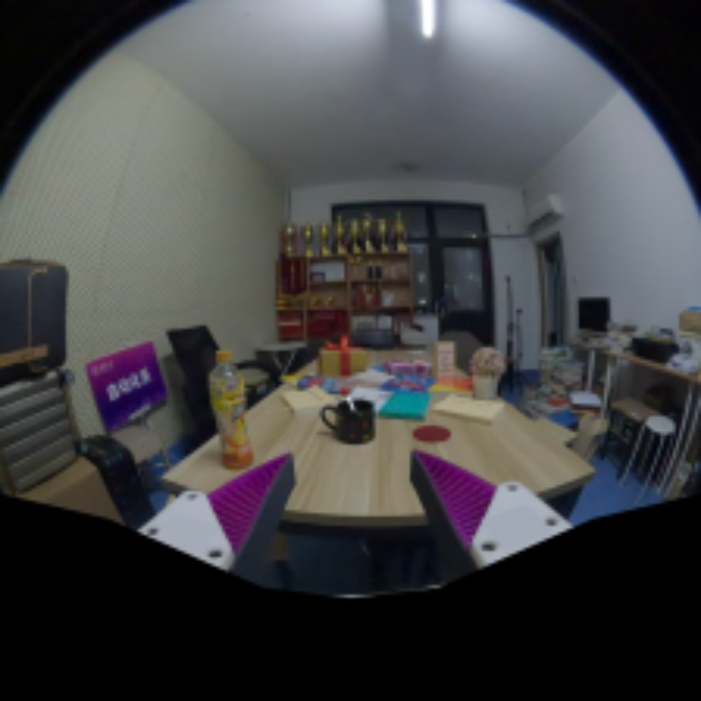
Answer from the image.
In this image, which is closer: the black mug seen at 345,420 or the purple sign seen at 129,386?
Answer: the black mug
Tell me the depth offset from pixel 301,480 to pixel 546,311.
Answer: 290.5 cm
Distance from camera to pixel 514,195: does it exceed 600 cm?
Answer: no
